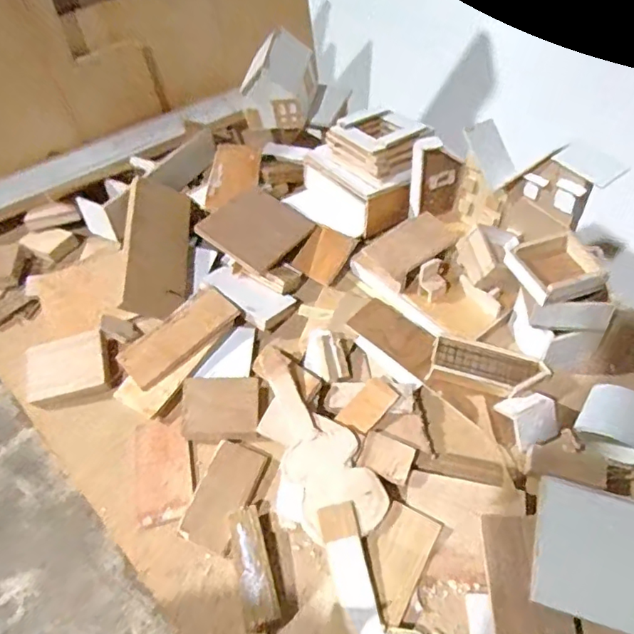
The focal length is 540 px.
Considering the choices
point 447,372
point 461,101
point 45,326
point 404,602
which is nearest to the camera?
point 404,602

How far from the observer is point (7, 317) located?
630 mm

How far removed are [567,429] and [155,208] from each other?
1.618ft

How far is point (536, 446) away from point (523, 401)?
42mm

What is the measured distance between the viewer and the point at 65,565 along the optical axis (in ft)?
4.176

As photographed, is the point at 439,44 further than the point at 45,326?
Yes

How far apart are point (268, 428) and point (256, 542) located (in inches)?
4.01

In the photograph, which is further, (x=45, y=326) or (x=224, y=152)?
(x=224, y=152)

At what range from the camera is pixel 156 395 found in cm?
54.4

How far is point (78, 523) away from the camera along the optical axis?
132.7cm

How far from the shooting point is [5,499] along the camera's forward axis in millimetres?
1410

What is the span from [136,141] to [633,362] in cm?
67.7

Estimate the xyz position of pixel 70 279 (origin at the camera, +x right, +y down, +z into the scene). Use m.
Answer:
(-0.288, -0.044, 0.627)

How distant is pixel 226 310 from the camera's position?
1.903ft

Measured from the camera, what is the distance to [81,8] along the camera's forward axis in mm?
640

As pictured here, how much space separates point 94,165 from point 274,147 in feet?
0.808

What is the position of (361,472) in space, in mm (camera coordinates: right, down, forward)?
(39, 136, 468)

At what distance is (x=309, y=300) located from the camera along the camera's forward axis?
2.101 feet

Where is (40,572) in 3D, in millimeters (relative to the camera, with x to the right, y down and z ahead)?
(-655, 606, 1273)

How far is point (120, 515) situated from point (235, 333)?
21.0cm

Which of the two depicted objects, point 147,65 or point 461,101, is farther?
point 461,101

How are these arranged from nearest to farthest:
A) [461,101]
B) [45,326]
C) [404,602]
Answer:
[404,602] < [45,326] < [461,101]

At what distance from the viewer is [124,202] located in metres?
0.634
